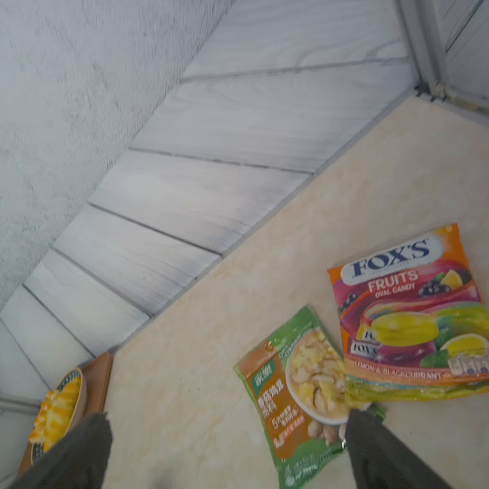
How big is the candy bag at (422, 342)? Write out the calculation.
Real size ≈ 14.0 cm
Opposite edges: (387, 249), (443, 398)
Size in the image = √((443 - 387)² + (398 - 249)²) = 159 px
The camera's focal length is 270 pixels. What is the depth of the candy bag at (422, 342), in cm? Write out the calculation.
Depth = focal length × real size / size in the image = 270 × 14.0 / 159 = 23.8 cm
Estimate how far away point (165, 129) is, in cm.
41.9
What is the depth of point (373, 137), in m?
0.42
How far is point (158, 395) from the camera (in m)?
0.48
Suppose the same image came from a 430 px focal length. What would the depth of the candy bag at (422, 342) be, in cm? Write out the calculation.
Depth = focal length × real size / size in the image = 430 × 14.0 / 159 = 37.9 cm
